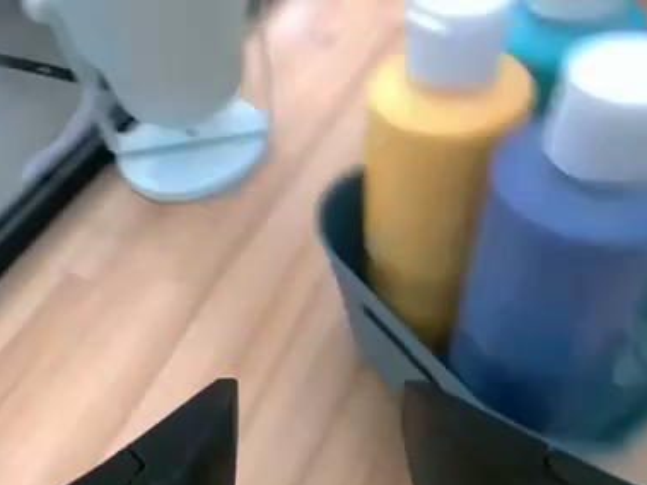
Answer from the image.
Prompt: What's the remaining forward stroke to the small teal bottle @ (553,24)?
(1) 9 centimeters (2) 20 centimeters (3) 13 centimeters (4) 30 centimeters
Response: 1

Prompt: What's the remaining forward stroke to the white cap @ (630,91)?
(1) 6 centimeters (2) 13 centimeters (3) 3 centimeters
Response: 3

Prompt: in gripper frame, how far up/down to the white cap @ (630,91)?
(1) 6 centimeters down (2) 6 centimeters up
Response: 2

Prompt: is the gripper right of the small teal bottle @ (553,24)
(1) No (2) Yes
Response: 1

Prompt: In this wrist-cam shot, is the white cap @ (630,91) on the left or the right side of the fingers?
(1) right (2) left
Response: 1

